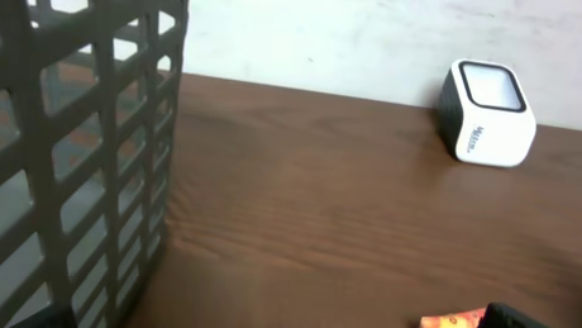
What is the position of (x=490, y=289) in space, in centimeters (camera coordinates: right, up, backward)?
(16.0, -10.1, -33.1)

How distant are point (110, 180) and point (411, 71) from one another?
0.514m

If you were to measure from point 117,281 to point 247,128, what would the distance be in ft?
0.984

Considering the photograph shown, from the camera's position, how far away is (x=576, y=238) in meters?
0.405

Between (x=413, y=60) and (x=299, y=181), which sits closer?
(x=299, y=181)

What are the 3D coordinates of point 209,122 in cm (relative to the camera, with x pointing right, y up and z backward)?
(-9.8, 5.0, -49.2)

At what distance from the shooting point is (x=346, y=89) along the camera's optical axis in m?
0.613

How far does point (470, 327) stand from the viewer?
0.852ft

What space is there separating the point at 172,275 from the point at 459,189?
1.035 ft

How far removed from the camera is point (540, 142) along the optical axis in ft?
1.902

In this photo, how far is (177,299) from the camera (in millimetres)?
279

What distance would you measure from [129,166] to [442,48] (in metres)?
0.510

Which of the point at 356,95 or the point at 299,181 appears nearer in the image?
the point at 299,181

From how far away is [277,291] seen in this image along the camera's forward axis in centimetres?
29.8

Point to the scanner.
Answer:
[487, 114]

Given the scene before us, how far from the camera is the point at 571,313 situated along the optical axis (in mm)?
321

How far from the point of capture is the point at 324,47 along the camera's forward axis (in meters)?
0.581

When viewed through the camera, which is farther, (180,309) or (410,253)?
(410,253)
